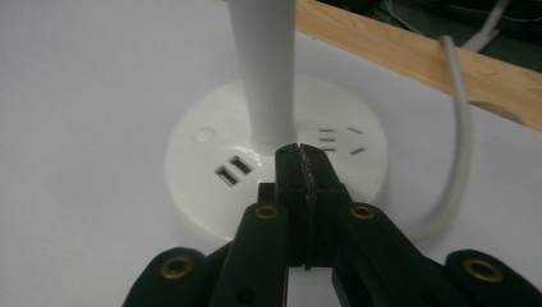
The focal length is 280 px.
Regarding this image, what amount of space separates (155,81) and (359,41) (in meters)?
0.207

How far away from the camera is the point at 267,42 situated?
0.311ft

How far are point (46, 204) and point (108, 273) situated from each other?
0.067m

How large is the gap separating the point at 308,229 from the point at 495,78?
10.40 inches

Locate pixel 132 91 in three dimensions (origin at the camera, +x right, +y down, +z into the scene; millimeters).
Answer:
(-114, -51, 228)

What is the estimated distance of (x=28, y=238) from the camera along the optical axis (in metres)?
0.153

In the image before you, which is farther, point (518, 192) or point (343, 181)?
point (518, 192)

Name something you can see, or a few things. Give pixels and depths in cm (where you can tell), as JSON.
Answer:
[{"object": "white cable", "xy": [458, 134]}, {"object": "round button", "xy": [205, 134], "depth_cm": 15.2}, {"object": "wooden edge strip", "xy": [422, 60], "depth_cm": 26.4}]

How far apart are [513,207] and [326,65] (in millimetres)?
156

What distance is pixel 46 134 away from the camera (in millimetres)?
203

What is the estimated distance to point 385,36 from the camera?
292mm

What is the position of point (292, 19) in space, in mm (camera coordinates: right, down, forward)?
(7, -45, 93)

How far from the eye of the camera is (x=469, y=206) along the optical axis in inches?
5.88

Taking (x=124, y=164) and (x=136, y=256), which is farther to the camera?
(x=124, y=164)

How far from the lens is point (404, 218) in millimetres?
147

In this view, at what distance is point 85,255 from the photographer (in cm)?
14.6

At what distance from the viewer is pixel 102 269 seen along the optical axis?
14.0 centimetres

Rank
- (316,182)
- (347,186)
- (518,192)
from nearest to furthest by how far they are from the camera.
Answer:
(316,182) → (347,186) → (518,192)
